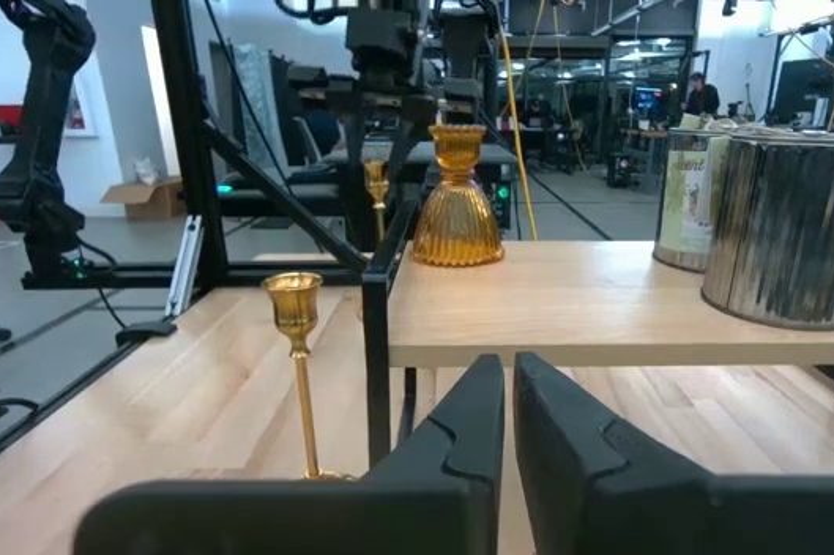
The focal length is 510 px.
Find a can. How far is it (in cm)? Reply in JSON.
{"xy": [809, 183], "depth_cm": 23.6}
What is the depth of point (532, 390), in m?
0.088
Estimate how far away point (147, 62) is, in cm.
379.4
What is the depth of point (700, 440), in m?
0.412
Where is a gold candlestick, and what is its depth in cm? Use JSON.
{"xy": [292, 286], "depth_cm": 27.7}
